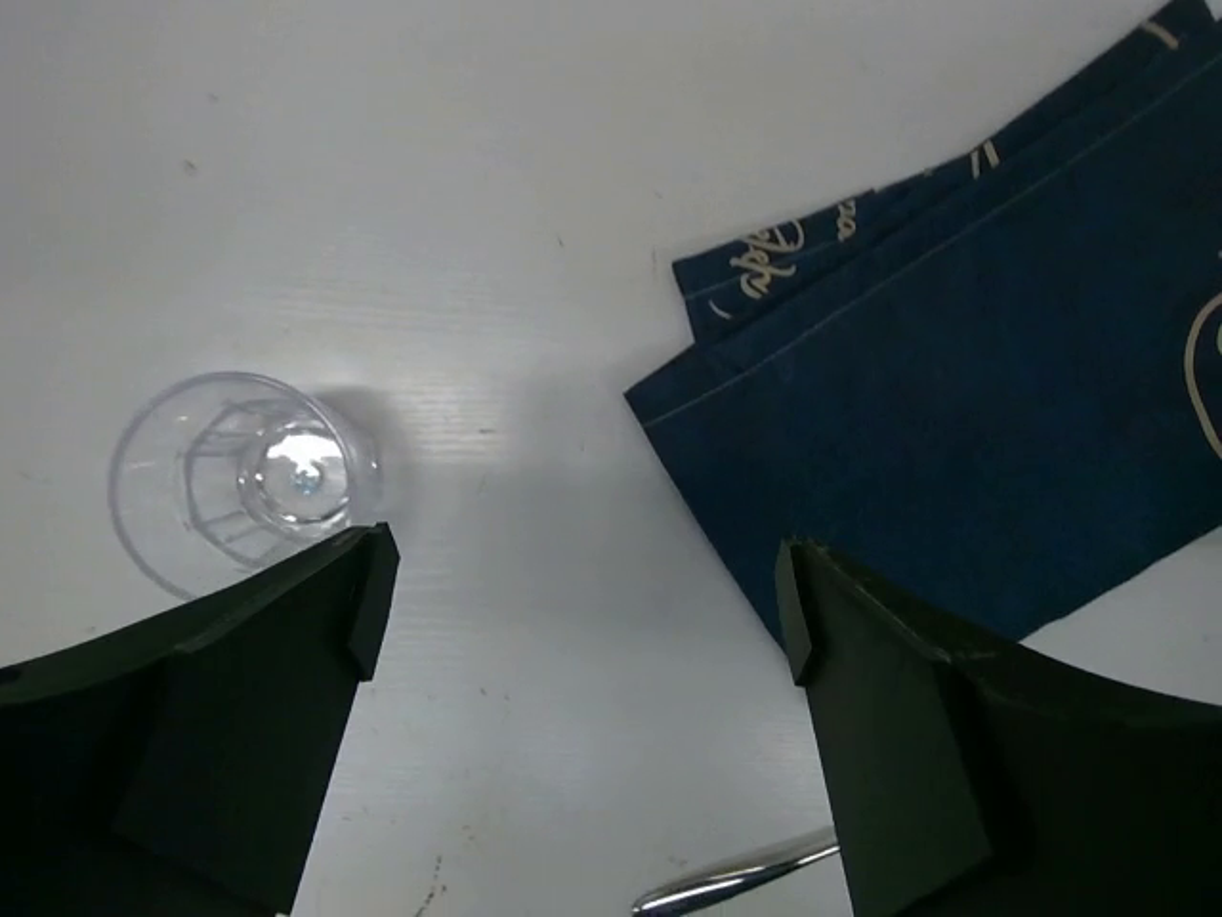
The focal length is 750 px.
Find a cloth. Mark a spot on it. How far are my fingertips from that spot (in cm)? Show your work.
Where the fingertips would meet: at (580, 549), depth ≈ 14.9 cm
Cloth: at (965, 402), depth ≈ 37.5 cm
Ahead = object depth - fingertip depth = 37.5 - 14.9 = 22.6 cm
Right of the fingertips ≈ 18.4 cm
Down from the fingertips ≈ -4.8 cm
Total distance = sqrt(ahead^2 + right^2 + down^2) = sqrt(22.6^2 + 18.4^2 + (-4.8)^2) = 29.5 cm
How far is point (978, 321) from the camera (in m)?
0.37
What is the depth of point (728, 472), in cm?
36.5
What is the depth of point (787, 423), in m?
0.37
